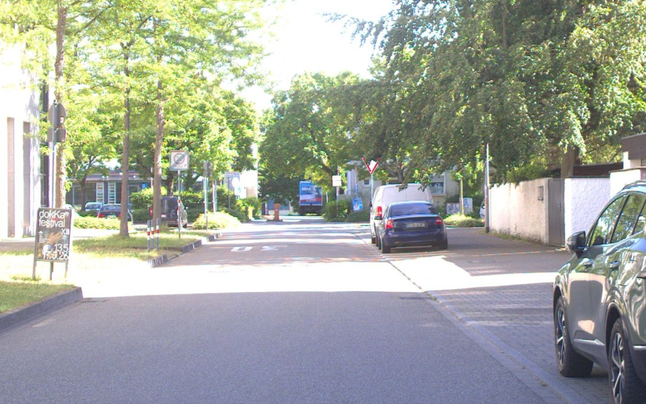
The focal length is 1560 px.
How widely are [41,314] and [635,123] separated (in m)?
22.2

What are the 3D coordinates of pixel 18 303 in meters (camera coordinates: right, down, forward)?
(-3.94, 1.30, 20.27)

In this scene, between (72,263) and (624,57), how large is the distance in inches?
603

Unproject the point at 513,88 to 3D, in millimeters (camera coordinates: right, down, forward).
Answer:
(4690, -2766, 38287)

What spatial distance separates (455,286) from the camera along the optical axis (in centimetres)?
2680

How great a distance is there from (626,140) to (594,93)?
6588 millimetres

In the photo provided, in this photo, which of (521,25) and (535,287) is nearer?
(535,287)

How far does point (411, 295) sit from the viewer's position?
24.9 m

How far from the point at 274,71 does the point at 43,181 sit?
33.5 ft

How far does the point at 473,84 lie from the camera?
38144 mm

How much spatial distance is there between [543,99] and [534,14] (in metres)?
3.67

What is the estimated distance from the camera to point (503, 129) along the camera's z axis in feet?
127

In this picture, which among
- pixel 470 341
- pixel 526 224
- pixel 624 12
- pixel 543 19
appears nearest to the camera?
pixel 470 341

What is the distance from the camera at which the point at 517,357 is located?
1522 centimetres

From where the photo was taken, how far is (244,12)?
58.6 m

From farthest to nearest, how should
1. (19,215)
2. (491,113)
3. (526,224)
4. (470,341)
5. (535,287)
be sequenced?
1. (19,215)
2. (526,224)
3. (491,113)
4. (535,287)
5. (470,341)

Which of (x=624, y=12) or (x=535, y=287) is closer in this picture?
(x=535, y=287)

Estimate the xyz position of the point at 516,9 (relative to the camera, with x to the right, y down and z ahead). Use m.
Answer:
(5.22, -5.16, 42.10)

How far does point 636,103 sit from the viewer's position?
39.5m

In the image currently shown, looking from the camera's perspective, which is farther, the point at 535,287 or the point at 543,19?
the point at 543,19

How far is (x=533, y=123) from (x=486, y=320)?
20.3m

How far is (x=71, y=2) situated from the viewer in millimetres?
34948

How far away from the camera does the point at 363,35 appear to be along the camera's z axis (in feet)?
135
